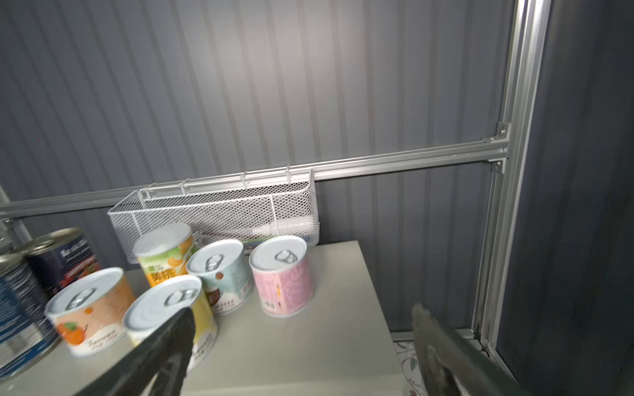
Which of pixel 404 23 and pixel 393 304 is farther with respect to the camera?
pixel 393 304

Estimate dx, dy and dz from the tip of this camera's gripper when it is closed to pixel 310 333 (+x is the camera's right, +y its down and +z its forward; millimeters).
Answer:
(6, 95, 151)

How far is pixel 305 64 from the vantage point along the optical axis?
42.1 centimetres

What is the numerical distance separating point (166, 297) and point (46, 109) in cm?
56.0

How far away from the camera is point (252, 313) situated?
0.932ft

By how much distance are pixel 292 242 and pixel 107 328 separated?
24.3cm

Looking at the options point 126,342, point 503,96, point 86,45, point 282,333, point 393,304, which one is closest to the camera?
point 282,333

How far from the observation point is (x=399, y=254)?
0.545 meters

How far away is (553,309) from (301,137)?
54.2 centimetres

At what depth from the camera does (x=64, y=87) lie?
469mm

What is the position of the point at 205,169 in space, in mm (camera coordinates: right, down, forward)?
(-227, -49, 506)

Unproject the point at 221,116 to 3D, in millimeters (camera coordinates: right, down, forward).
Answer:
(-175, -149, 463)

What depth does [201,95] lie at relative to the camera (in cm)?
45.2

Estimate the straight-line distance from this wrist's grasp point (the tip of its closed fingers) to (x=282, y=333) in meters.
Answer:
0.187

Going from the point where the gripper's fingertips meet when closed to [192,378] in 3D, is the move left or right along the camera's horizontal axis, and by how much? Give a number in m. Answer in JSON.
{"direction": "left", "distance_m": 0.113}

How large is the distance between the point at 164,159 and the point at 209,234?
0.220 meters

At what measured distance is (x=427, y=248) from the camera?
0.533 meters

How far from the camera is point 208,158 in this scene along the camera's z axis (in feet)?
1.626

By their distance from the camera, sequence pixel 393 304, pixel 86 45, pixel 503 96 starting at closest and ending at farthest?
pixel 503 96, pixel 86 45, pixel 393 304

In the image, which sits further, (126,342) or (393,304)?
(393,304)

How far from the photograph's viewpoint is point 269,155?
0.484 meters

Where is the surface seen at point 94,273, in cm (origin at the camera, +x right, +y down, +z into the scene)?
(-29.1, 10.5, 30.7)

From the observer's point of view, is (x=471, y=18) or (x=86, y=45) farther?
(x=86, y=45)

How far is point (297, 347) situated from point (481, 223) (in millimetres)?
495

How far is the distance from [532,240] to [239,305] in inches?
20.95

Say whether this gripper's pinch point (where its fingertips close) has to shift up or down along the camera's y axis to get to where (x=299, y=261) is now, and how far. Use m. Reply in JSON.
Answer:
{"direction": "down", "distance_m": 0.025}

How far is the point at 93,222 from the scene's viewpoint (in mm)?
572
